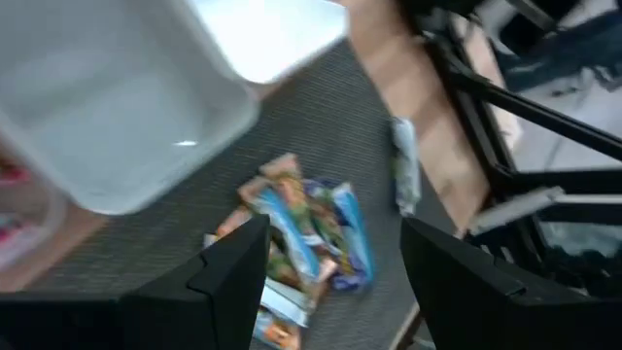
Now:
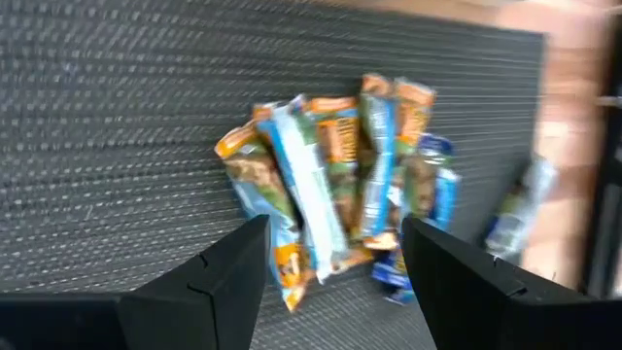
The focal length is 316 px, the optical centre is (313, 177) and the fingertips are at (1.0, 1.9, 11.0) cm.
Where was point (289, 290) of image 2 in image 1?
[289, 346]
